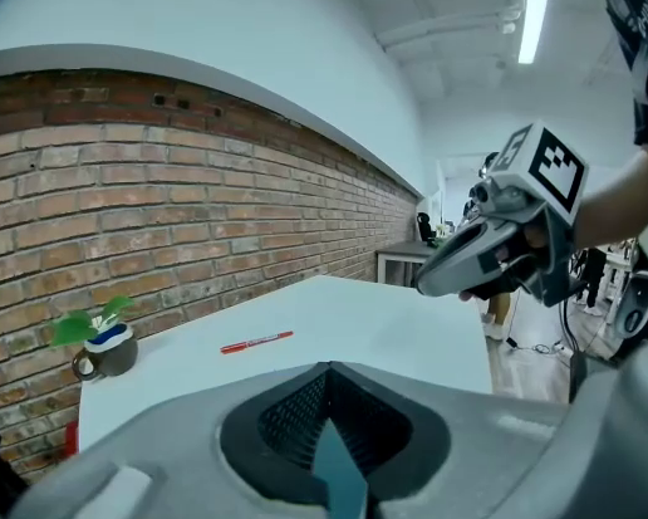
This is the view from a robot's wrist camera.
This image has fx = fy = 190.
the surface at 417,174 distance to camera - 232 cm
estimated depth of the surface at 259,130 - 65 cm
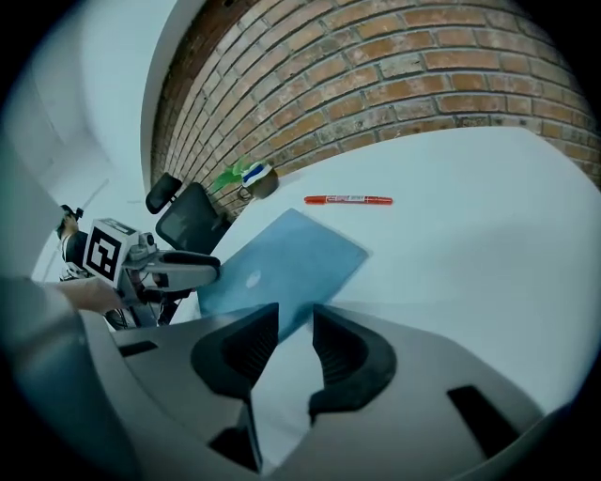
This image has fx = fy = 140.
the surface at 342,222 distance to camera - 17 cm
estimated depth of the notebook at 281,259 - 15 cm
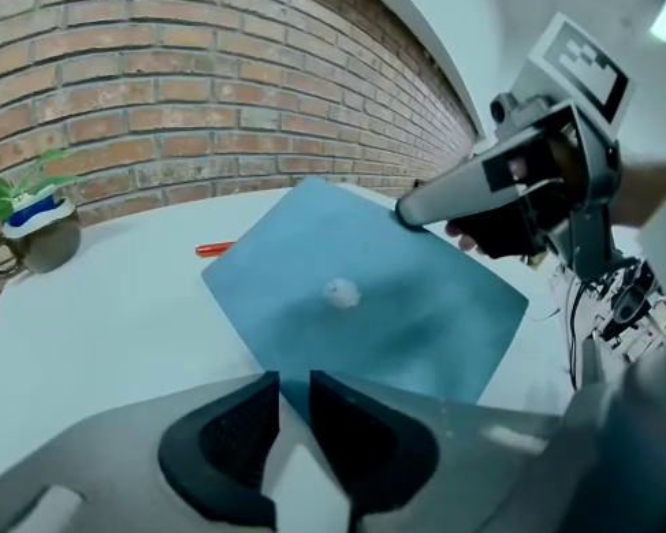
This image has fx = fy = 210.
the surface at 257,446 distance to camera - 7 cm
estimated depth of the surface at 130,343 - 10 cm
